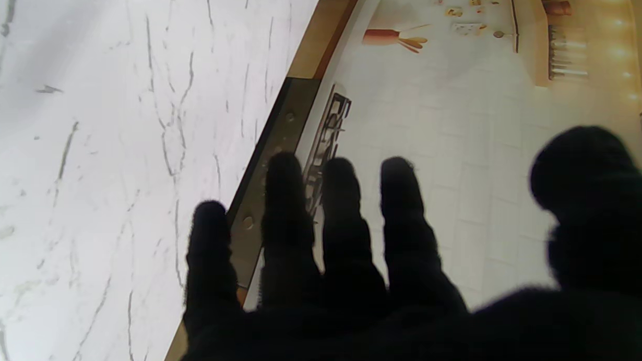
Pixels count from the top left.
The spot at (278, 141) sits 646 mm from the camera.
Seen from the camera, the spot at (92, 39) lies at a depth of 188 mm.
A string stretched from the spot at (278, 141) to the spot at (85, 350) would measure 483 mm.
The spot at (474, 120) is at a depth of 665 mm.
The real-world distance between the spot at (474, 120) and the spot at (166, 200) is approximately 652 mm.
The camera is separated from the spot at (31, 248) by 178 mm.
